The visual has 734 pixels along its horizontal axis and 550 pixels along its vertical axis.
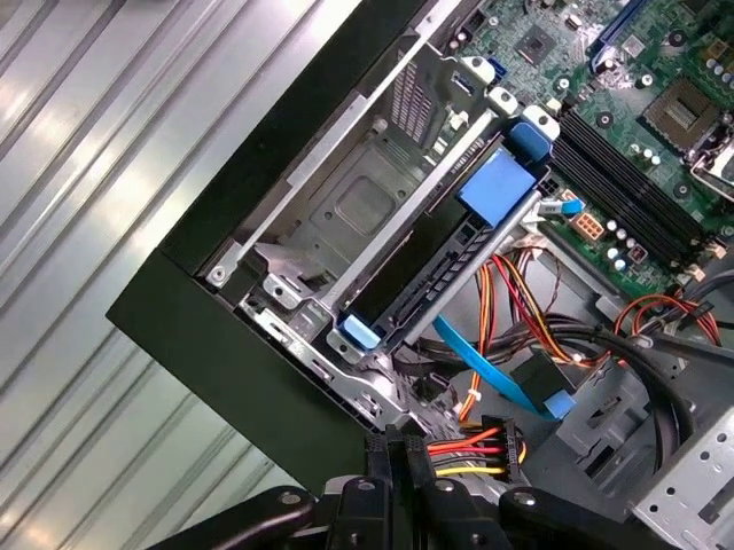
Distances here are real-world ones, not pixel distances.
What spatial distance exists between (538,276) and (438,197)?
0.18 meters

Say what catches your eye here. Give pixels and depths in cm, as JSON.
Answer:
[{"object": "disk", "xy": [442, 275], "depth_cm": 19.7}, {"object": "drive cage", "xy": [344, 218], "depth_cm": 34.0}]

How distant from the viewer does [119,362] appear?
0.36 metres

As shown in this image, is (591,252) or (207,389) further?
(591,252)

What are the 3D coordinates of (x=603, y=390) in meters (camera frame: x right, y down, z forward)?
(0.151, 0.069, 0.286)

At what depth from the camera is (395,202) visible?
33.8 centimetres

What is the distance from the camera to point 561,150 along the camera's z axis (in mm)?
314

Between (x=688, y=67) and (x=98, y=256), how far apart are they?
1.502ft

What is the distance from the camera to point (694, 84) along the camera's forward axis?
1.028ft

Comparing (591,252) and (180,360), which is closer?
(180,360)

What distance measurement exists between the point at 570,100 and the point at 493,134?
15.9 centimetres

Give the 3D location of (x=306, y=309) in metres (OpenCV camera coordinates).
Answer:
(-0.026, 0.012, 0.195)

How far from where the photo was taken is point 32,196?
0.35m

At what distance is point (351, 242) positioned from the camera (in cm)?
34.0

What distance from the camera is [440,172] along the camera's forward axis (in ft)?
0.62

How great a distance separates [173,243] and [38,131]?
26.8 centimetres

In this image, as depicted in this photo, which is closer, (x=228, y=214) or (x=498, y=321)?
(x=228, y=214)

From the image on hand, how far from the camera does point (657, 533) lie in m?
0.19
